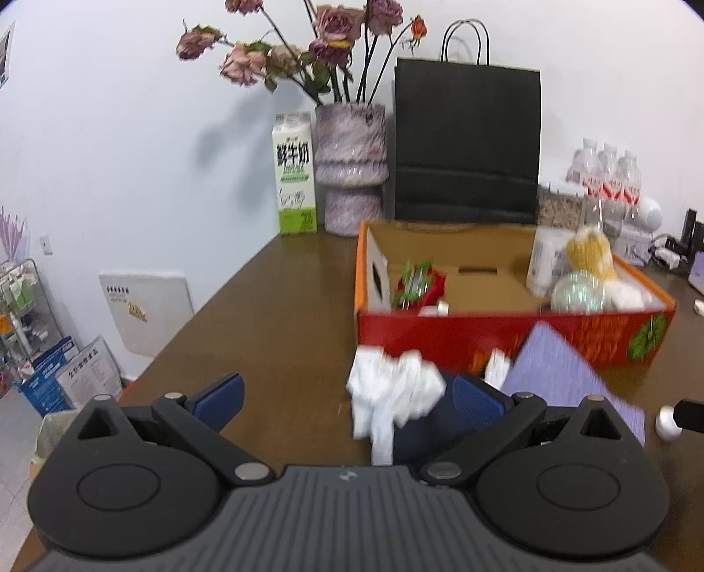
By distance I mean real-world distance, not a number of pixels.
- pixel (x=261, y=95) distance from pixel (x=517, y=42): 559 mm
- further back: pixel (x=518, y=410) or pixel (x=133, y=93): pixel (x=133, y=93)
- depth gap pixel (x=280, y=118) vs pixel (x=441, y=425): 368 mm
- pixel (x=261, y=95) depth value: 604 mm
- pixel (x=563, y=403) vs pixel (x=517, y=42) nearer: pixel (x=563, y=403)
